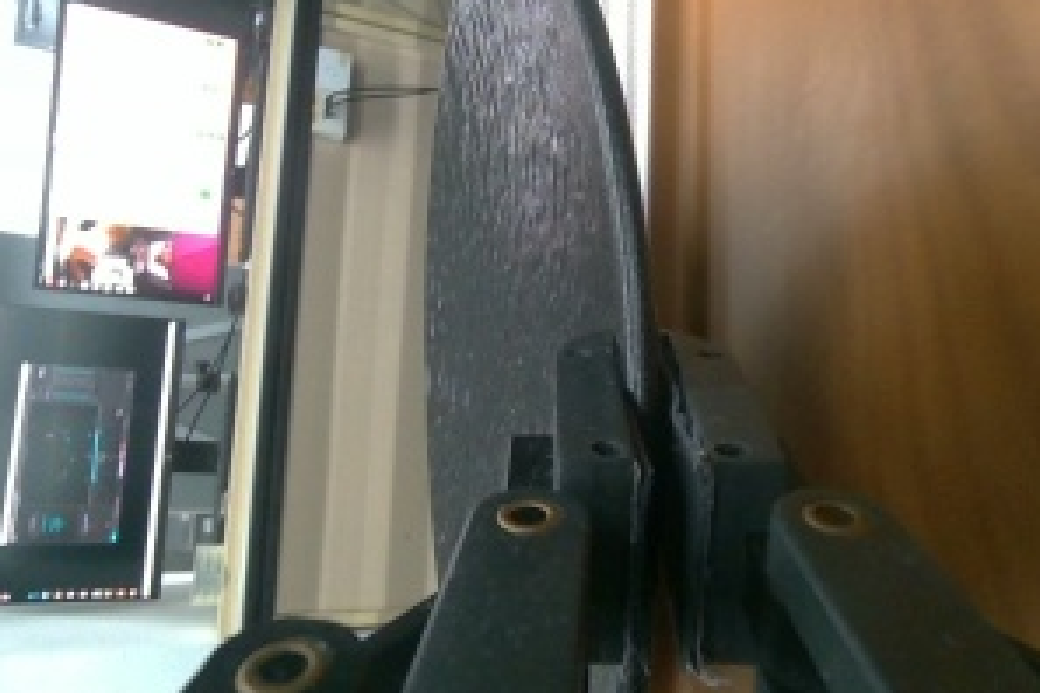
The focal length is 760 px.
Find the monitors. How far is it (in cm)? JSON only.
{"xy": [145, 152], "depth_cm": 161.2}
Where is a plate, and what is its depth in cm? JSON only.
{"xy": [527, 250], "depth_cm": 19.0}
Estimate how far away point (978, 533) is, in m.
0.14
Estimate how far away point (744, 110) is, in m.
0.22
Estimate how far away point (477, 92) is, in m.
0.21
